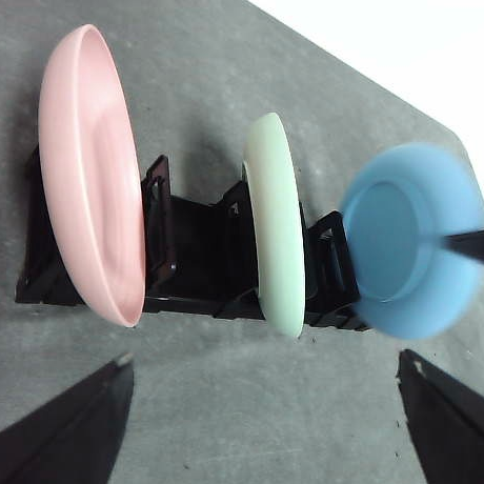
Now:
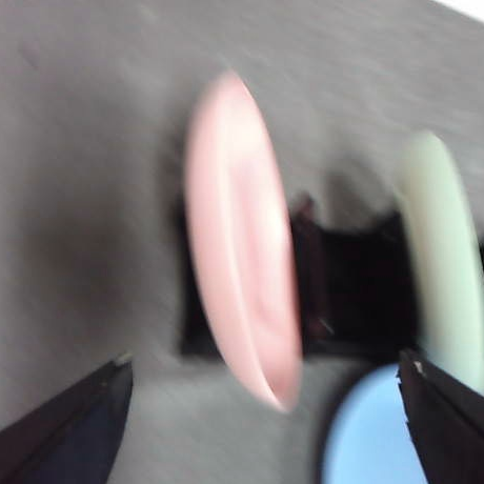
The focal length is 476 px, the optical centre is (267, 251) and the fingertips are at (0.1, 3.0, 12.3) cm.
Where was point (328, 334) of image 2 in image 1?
[173, 273]
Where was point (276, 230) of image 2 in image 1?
[128, 188]
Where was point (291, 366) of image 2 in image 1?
[136, 305]
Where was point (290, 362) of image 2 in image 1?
[136, 300]
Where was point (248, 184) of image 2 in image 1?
[104, 142]
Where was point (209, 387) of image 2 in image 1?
[50, 329]
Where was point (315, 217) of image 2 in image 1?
[165, 174]
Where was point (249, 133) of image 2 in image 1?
[107, 91]
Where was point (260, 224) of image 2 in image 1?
[113, 181]
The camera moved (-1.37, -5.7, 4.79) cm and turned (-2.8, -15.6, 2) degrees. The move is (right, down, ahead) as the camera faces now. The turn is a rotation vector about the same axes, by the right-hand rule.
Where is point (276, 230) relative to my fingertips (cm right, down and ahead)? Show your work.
Same point in image 1: (128, 188)
Lens distortion: small
Without the rotation = (128, 188) rotated by (2.8, 15.6, -2) degrees = (258, 170)
Shift in y = 170 - 230 = -60 px
Pixels from centre = 170 - 251 = -81 px
Depth = (focal length * move down - pixels from centre * move ahead) / shift = (476 * (-5.7) - (-81) * 4.79) / (-60) = (-2713.2 - (-387.99)) / (-60) = -2325.21 / (-60) = 38.8 cm
Right of the camera = (x - centre x) * depth / focal length = (276 - 267) * 38.8 / 476 = 0.7 cm
Down from the camera = (y - centre y) * depth / focal length = (230 - 251) * 38.8 / 476 = -1.7 cm
Offset = (right, down, depth) - fingertips = (0.7, -1.7, 38.8) - (0.1, 3.0, 12.3) = (0.6, -4.7, 26.5) cm
Is that point where the fingertips would close? no
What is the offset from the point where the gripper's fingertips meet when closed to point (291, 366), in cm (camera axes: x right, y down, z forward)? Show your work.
Same point in image 1: (136, 305)
Lens distortion: small
Without the rotation = (136, 305) rotated by (2.8, 15.6, -2) degrees = (271, 282)
Shift in y = 282 - 366 = -84 px
Pixels from centre = 282 - 251 = 31 px
Depth = (focal length * move down - pixels from centre * move ahead) / shift = (476 * (-5.7) - 31 * 4.79) / (-84) = (-2713.2 - 148.49) / (-84) = -2861.69 / (-84) = 34.1 cm
Right of the camera = (x - centre x) * depth / focal length = (291 - 267) * 34.1 / 476 = 1.7 cm
Down from the camera = (y - centre y) * depth / focal length = (366 - 251) * 34.1 / 476 = 8.2 cm
Offset = (right, down, depth) - fingertips = (1.7, 8.2, 34.1) - (0.1, 3.0, 12.3) = (1.6, 5.2, 21.8) cm
Is that point where the fingertips would close? no
